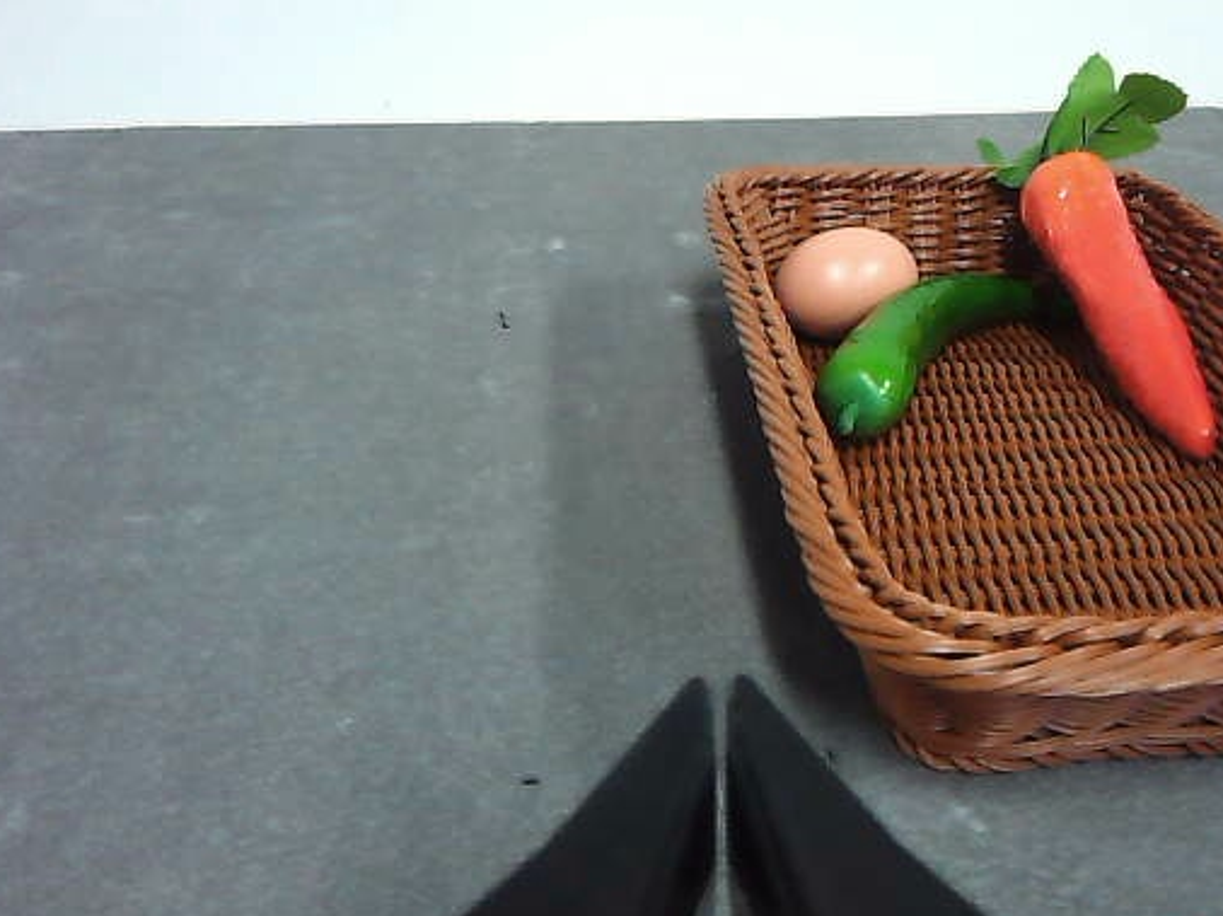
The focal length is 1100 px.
- To slide the carrot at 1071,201 away from the green pepper at 866,380, which way do I push it, right or left, from the camera's view?
- right
- In a copy of this image mirrored top-to-bottom, is the carrot to the right or left of the green pepper at 866,380?
- right
- If this image were a map with north pointing up, which of the carrot or the green pepper at 866,380 would lie further north?
- the carrot
- Would pulling the wicker basket at 1055,588 to the left bring it closer to the centre of the photo?
- yes
